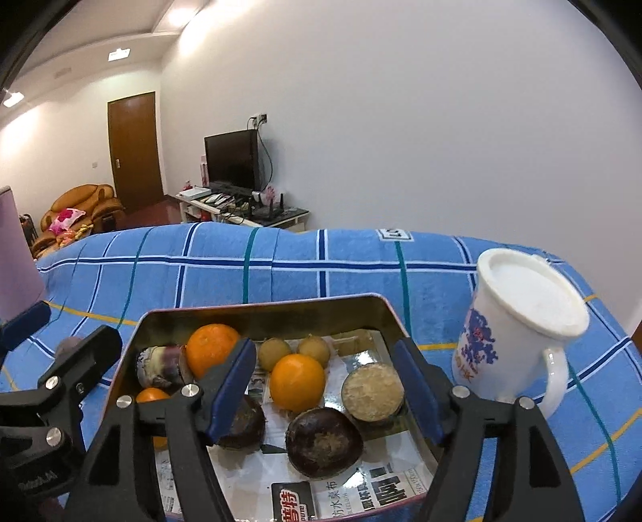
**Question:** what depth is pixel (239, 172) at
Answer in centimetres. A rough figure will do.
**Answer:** 163 centimetres or so.

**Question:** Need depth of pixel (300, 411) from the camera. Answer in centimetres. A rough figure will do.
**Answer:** The camera is 14 centimetres from pixel (300, 411).

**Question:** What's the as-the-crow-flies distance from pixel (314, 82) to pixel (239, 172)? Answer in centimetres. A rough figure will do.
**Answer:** They're about 85 centimetres apart.

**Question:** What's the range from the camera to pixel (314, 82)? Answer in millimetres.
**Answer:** That's 1086 millimetres.

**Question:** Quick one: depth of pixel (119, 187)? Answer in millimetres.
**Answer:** I'd say 2845 millimetres.

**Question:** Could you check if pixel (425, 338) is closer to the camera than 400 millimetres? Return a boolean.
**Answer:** true

